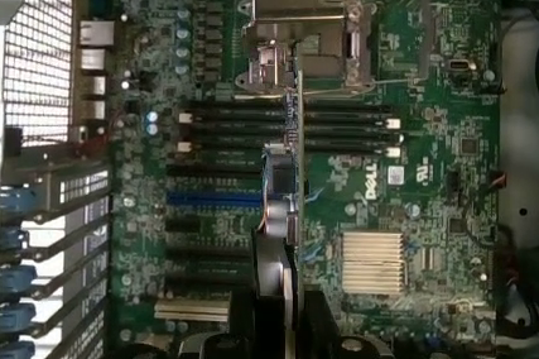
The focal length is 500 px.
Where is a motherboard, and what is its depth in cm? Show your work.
Location: (400, 147)
Opposite edges: (103, 134), (498, 138)
Span in the image = sqrt((498 - 103)^2 + (138 - 134)^2) = 395 px
True span: about 29.2 cm
Distance from the camera = focal length * true span / span in the image = 500 * 29.2 / 395 = 37.0 cm
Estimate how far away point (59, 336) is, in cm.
28.8
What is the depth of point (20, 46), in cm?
25.3
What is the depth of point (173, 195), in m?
0.372
